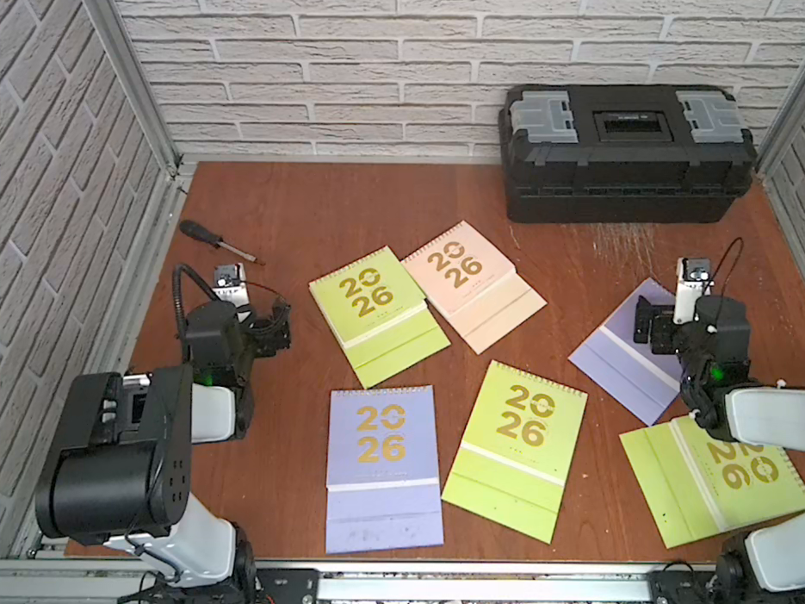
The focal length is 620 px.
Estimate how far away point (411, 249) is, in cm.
108.8
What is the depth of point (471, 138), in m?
1.233
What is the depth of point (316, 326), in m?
1.000
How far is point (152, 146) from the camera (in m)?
1.215
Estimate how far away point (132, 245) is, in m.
1.145
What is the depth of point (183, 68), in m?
1.118
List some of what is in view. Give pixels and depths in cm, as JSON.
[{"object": "black plastic toolbox", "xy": [571, 152], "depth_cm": 101.4}, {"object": "black handled screwdriver", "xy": [195, 231], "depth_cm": 110.9}]
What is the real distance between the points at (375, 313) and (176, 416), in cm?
51.3
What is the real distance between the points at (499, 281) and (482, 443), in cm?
27.9
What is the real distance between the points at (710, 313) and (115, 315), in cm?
93.4
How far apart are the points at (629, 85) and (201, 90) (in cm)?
79.0
